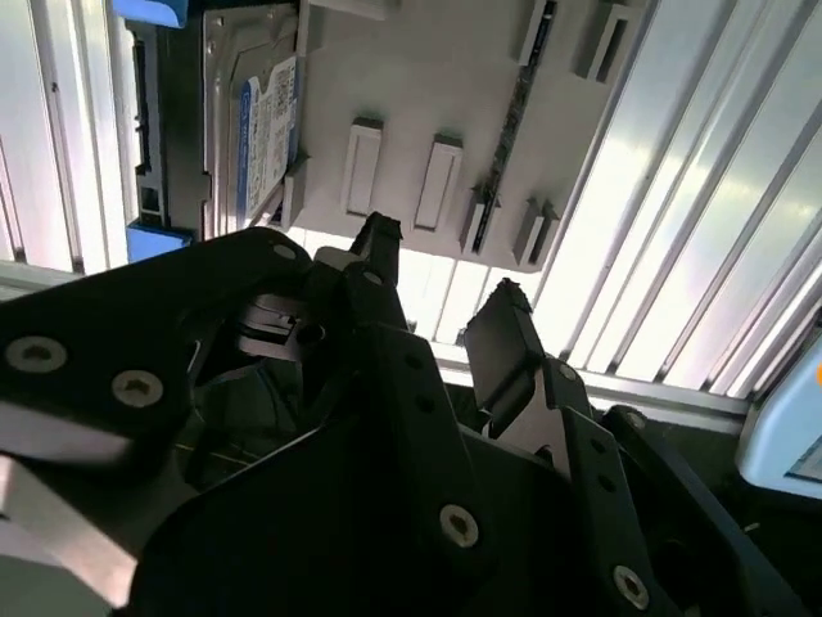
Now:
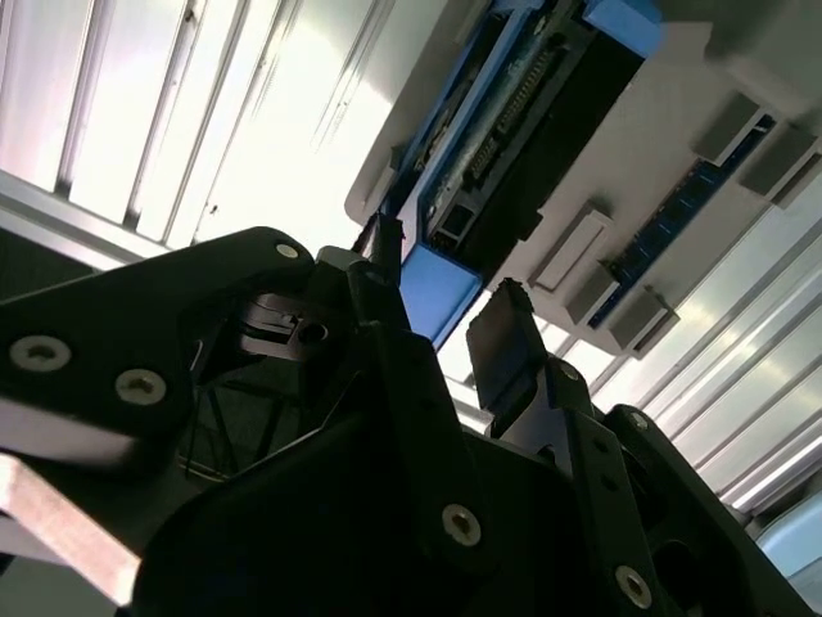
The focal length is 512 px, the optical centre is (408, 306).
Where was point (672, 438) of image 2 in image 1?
[632, 340]
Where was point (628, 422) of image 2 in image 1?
on the gripper
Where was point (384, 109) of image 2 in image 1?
hidden
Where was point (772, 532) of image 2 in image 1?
[768, 411]
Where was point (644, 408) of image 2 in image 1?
[589, 316]
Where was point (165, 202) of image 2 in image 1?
[99, 247]
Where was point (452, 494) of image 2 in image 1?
on the gripper
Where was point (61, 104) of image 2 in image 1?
out of view
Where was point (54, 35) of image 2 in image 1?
out of view
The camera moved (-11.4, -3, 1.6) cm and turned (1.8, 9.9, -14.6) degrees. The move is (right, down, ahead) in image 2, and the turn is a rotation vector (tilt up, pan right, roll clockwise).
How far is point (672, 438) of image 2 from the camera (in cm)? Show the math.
Match in image 1: (632, 340)
Lens distortion: small
Without the rotation = (632, 340) rotated by (-1.8, -9.9, 14.6) degrees = (518, 395)
Shift in x = 518 - 672 = -154 px
Pixels from centre = 518 - 408 = 110 px
Depth = (focal length * move right - pixels from centre * move ahead) / shift = (512 * (-11.4) - 110 * 1.6) / (-154) = (-5836.8 - 176) / (-154) = -6012.8 / (-154) = 39.0 cm
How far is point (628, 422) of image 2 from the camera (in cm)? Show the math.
Match in image 1: it moves with the camera, so can't triangulate
Estimated depth ~ 11.3 cm
